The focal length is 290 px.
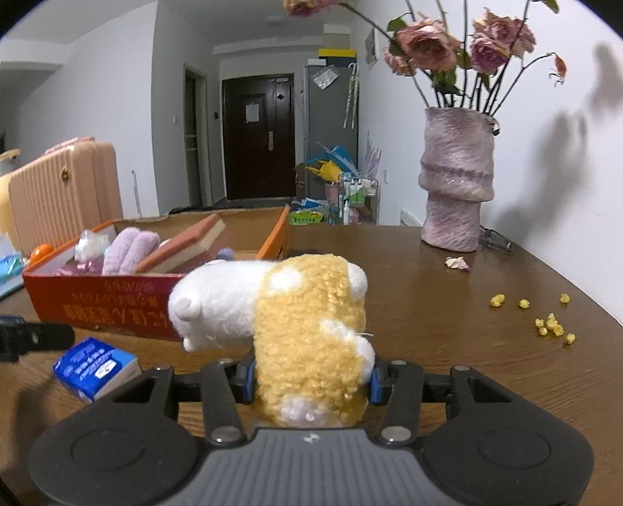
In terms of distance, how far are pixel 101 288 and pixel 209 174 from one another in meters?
4.07

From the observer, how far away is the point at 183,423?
166 millimetres

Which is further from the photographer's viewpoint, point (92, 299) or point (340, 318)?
point (92, 299)

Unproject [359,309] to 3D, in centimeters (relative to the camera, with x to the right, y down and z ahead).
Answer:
(2.2, 1.3, 13.6)

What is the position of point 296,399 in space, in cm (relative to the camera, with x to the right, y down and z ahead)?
(-0.6, 4.1, 9.5)

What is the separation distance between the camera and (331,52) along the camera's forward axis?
236.3 cm

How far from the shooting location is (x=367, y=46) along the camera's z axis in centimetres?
170.2

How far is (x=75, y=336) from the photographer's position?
0.781 feet

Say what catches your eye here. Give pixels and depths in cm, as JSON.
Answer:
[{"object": "red cardboard box", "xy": [116, 307], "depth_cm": 23.1}, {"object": "wooden table", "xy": [447, 331], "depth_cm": 25.9}, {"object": "plush toy", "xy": [295, 323], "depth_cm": 11.4}]

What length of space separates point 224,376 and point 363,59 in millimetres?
2854

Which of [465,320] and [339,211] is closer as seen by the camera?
[465,320]

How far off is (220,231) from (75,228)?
1.342 feet

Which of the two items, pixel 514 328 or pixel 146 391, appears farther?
pixel 514 328

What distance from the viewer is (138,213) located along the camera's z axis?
2530mm

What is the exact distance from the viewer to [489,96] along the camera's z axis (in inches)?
12.44

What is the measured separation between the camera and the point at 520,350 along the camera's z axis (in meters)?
0.22

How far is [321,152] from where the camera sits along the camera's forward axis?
274.0 cm

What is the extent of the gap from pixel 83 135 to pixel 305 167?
8.201 ft
